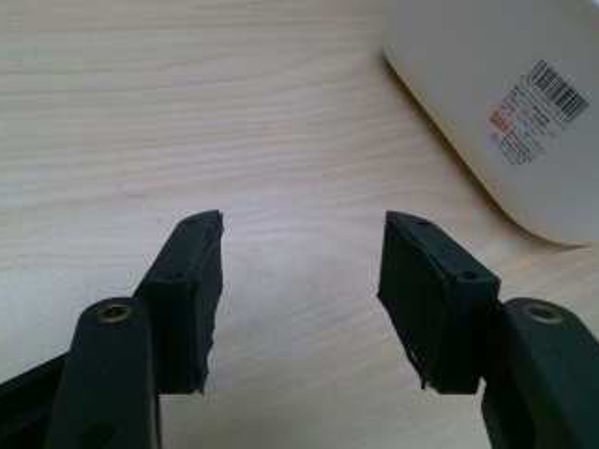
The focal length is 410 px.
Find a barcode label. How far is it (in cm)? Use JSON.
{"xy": [543, 79], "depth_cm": 14.6}
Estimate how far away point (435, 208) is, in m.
0.185
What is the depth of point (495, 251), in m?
0.177
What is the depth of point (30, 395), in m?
0.063
